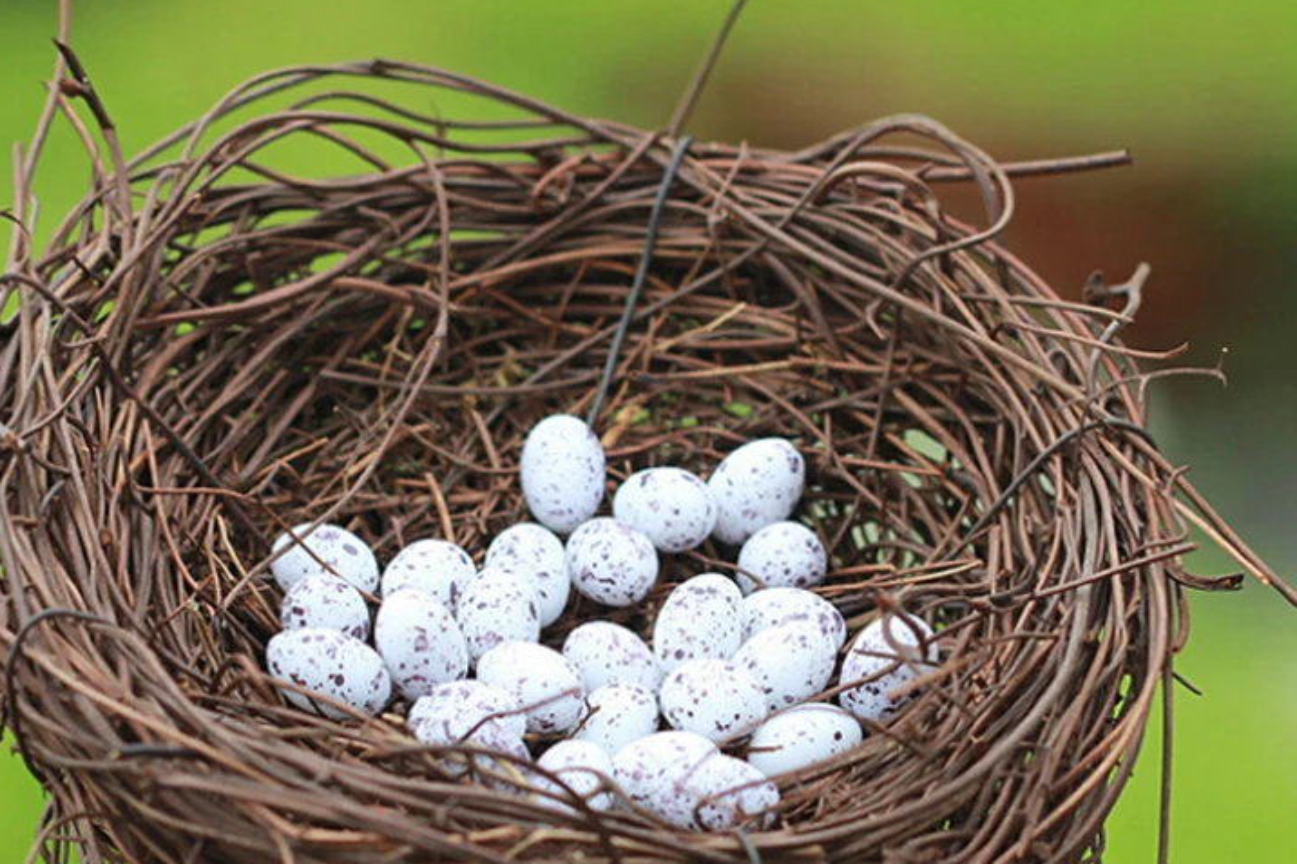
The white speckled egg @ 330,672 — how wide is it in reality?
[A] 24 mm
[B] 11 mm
B
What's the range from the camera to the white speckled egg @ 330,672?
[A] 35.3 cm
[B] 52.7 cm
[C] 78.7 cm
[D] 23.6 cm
A
